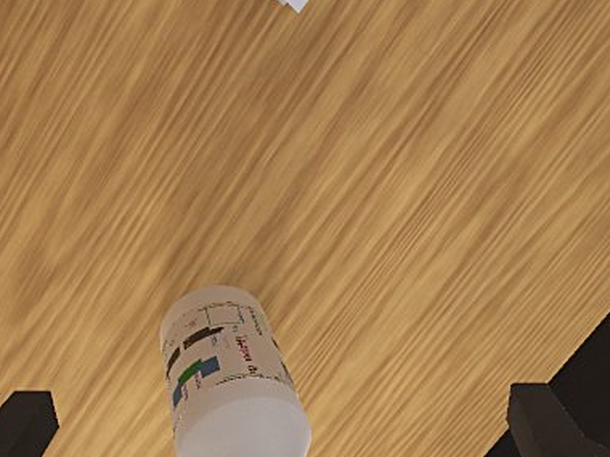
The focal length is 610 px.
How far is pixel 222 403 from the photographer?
0.778 feet

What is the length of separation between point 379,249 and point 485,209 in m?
0.07

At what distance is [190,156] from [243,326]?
82mm

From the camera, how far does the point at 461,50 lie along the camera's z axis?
295 millimetres

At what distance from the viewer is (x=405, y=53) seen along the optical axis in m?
0.29

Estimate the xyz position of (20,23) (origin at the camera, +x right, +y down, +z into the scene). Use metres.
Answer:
(-0.108, -0.078, 0.240)

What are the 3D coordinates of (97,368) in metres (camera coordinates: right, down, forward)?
(-0.106, 0.072, 0.315)

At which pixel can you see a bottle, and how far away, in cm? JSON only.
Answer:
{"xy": [236, 417], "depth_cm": 23.3}

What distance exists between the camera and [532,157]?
33.5 cm

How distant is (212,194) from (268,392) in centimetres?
9.9

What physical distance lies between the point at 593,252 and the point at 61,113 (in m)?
0.32

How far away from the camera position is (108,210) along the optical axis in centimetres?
28.1

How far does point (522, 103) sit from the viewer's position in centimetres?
31.8

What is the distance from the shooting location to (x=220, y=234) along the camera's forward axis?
11.89 inches

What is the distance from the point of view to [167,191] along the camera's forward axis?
285mm
